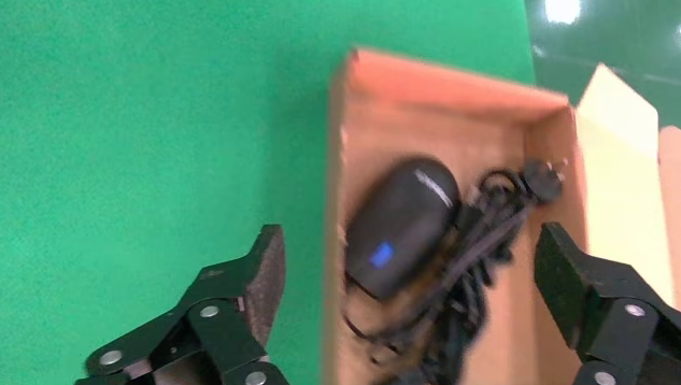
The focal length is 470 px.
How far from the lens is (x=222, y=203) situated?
0.303 metres

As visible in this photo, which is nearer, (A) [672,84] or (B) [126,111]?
(B) [126,111]

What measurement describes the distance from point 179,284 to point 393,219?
13.5 centimetres

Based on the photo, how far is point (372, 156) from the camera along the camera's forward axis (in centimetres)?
33.9

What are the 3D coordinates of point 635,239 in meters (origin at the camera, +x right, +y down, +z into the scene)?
(0.261, 0.041, 0.390)

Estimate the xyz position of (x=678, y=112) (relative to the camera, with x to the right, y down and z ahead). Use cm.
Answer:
(37.1, -8.9, 48.7)

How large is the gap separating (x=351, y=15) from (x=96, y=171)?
21.2cm

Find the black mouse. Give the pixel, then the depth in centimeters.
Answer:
(401,226), 30.0 centimeters

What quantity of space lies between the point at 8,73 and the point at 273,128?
15.0cm

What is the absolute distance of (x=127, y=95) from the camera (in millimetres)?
303

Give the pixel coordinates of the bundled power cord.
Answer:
(464, 295)

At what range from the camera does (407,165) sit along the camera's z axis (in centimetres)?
31.7

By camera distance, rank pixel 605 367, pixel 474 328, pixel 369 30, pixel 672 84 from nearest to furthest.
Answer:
pixel 605 367 → pixel 474 328 → pixel 369 30 → pixel 672 84

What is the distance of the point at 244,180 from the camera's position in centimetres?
31.2

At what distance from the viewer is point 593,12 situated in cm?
48.1

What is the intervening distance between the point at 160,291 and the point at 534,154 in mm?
293

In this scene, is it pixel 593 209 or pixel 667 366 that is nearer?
pixel 667 366

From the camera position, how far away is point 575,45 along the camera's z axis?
1.498ft

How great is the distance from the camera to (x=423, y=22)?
0.389 m
